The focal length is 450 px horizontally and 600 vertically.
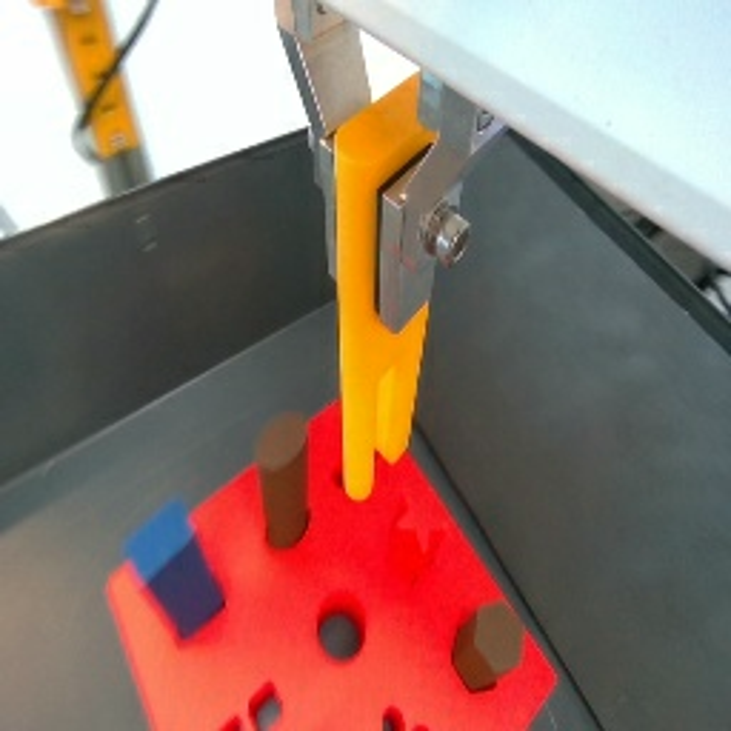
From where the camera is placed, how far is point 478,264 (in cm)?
41.8

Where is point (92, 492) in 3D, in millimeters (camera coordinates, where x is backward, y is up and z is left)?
(-388, -84, 232)

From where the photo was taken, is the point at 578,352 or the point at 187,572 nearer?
the point at 187,572

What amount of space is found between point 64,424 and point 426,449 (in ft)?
1.088

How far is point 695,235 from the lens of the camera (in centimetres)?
6.4

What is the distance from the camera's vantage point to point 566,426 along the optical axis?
365mm

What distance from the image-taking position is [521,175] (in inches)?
15.73

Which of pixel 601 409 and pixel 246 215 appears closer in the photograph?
pixel 601 409

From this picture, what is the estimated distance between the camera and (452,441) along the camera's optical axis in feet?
1.381

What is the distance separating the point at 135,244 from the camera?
364 millimetres

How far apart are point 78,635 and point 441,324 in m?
0.362

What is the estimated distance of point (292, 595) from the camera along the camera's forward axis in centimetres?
31.8

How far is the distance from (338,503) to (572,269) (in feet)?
0.794

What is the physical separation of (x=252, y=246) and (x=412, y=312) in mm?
312

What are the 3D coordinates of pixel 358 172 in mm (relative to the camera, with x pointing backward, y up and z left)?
(-120, 39, 0)

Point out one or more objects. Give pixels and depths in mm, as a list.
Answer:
- blue post (178, 569): 238 mm
- board (429, 586): 330 mm
- short brown peg (489, 646): 267 mm
- brown cylinder (281, 481): 264 mm

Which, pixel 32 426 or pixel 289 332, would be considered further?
pixel 289 332

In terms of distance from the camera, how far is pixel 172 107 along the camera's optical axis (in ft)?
1.371
